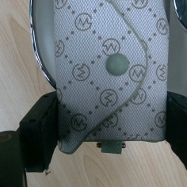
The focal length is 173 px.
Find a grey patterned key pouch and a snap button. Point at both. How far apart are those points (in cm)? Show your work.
Grey patterned key pouch: pixel (107, 72), depth ≈ 8.1 cm
Snap button: pixel (117, 63), depth ≈ 8.0 cm
Gap in the image plane ≈ 0.6 cm
Depth gap = 8.1 − 8.0 = 0.1 cm
Total distance = √(gap in the image plane² + depth gap²) = √(0.6² + 0.1²) = 0.6 cm
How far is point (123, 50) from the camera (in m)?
0.08
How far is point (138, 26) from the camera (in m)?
0.08
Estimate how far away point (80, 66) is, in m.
0.08
